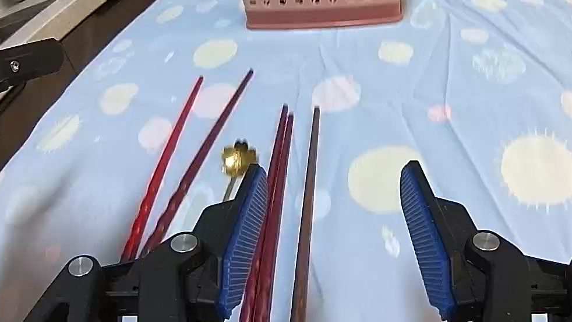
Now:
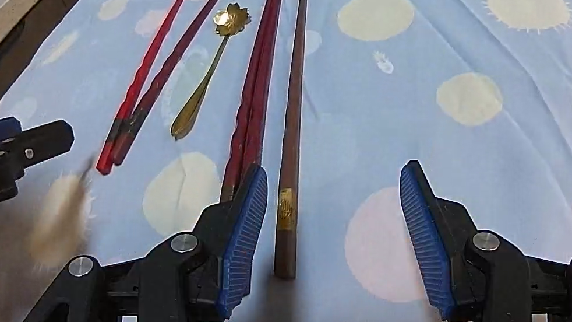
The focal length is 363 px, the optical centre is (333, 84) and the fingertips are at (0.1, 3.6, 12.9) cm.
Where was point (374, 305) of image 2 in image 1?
out of view
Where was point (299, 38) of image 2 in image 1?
[308, 197]
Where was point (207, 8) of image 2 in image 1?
[214, 132]
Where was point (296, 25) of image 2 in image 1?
[305, 179]
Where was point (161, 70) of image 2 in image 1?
[166, 207]
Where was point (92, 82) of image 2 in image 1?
[95, 194]
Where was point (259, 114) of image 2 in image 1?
[266, 289]
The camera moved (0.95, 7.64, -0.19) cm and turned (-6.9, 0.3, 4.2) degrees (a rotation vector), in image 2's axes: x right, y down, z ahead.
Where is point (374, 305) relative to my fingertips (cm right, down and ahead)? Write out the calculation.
Match in image 1: out of view, so can't triangulate
Depth by eye ≈ 11.3 cm
Right of the camera ≈ 1.5 cm
Down from the camera ≈ 8.0 cm
From the fingertips = (right, down, depth) - fingertips = (1.5, 8.0, 11.3) - (0.1, 3.6, 12.9) = (1.4, 4.4, -1.6) cm
Would closing now pinch that exact spot? no
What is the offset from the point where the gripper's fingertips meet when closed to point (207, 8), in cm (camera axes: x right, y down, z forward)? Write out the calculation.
Match in image 1: (214, 132)
Lens distortion: too large to triangulate
Depth by eye ≈ 28.8 cm
Right of the camera ≈ -10.6 cm
Down from the camera ≈ -6.4 cm
From the fingertips = (right, down, depth) - fingertips = (-10.6, -6.4, 28.8) - (0.1, 3.6, 12.9) = (-10.7, -10.0, 15.9) cm
Would closing now pinch that exact spot? no
